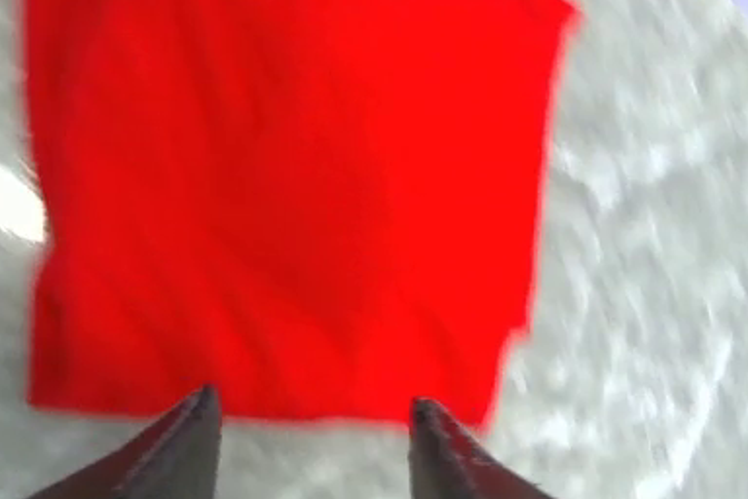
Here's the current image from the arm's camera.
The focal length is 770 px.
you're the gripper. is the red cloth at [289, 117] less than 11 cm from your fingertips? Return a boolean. false
